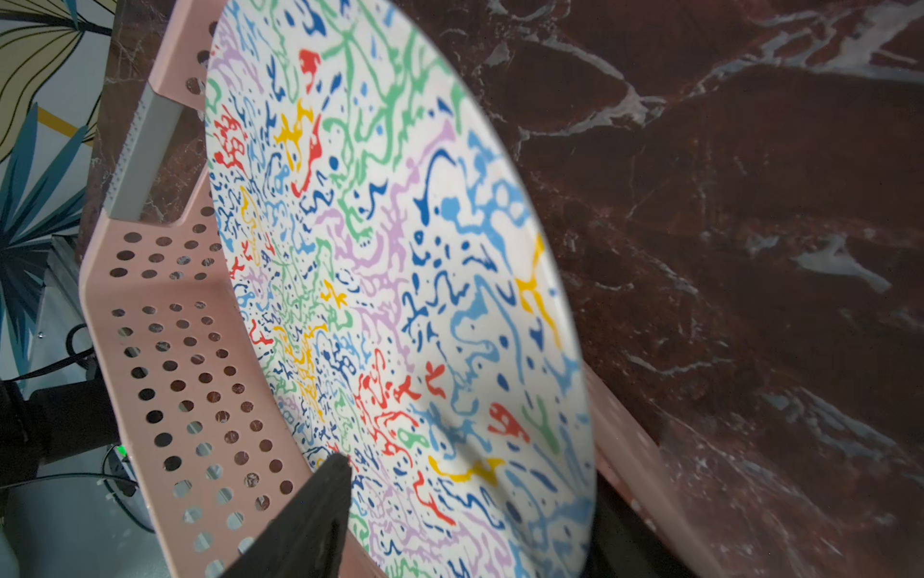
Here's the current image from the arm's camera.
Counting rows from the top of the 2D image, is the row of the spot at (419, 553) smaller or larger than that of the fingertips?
larger
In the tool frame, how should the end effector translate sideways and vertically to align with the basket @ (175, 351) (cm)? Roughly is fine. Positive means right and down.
(-19, 5)
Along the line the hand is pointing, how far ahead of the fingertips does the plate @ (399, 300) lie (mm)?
34
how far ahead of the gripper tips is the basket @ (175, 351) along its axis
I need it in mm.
115
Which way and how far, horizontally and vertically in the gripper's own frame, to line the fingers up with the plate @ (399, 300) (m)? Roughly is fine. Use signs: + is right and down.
(-0.02, -0.03)
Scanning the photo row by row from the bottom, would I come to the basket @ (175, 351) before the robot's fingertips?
no
